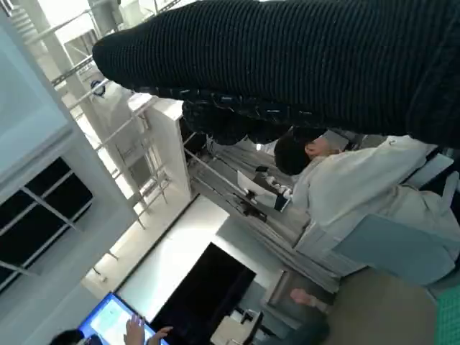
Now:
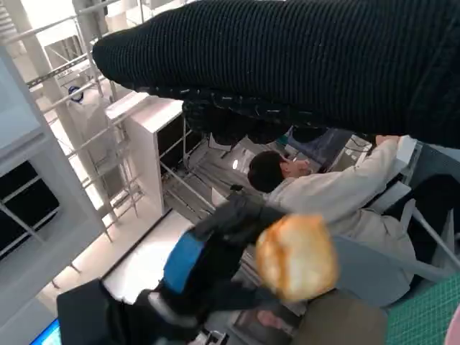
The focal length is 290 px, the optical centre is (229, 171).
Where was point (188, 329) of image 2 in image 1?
moved
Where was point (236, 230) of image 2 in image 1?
moved
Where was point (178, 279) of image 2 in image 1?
moved
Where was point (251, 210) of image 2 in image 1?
moved
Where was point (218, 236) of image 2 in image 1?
moved
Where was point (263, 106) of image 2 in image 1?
on the gripper
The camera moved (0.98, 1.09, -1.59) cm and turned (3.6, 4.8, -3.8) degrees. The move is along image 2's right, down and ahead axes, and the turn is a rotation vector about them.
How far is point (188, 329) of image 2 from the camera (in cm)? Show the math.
Match in image 1: it moved, so can't triangulate
Depth ≈ 25.0 cm
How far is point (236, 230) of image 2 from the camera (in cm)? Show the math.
Match in image 1: it moved, so can't triangulate
Depth ≈ 24.9 cm
